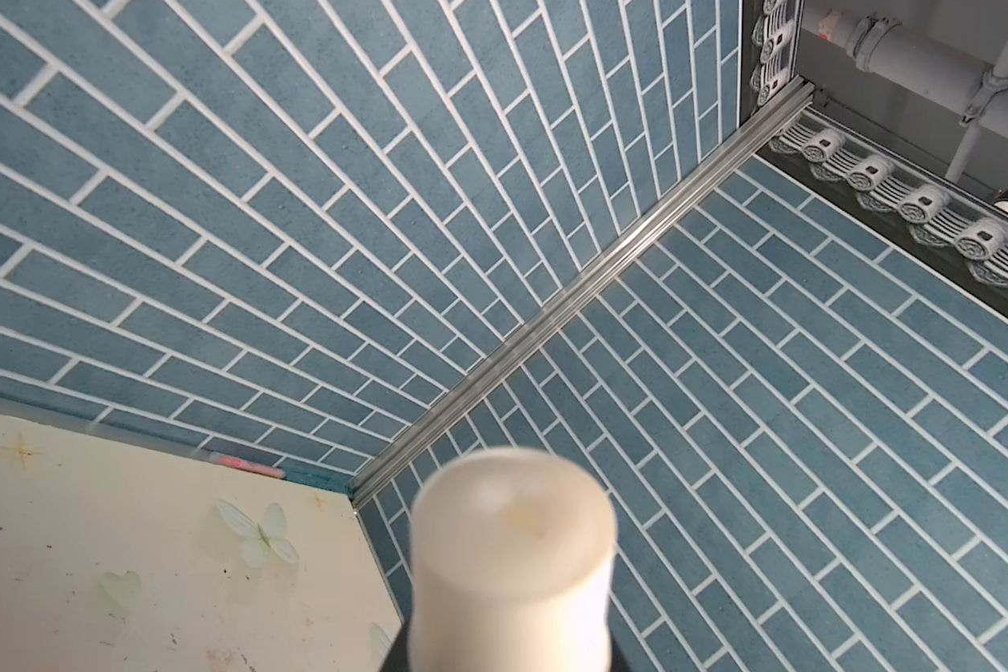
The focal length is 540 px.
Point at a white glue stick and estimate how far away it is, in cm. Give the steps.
Pixel: (511, 513)
Opposite edges: (414, 602), (606, 609)
Span in pixels = √((606 − 414)² + (609 − 602)²) = 192 px
True span ≈ 2.1 cm
Depth = focal length × true span ÷ span in pixels = 540 × 2.1 ÷ 192 = 5.9 cm
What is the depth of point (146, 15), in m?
0.369
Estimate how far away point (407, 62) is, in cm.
48.6
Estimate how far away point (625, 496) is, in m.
0.744
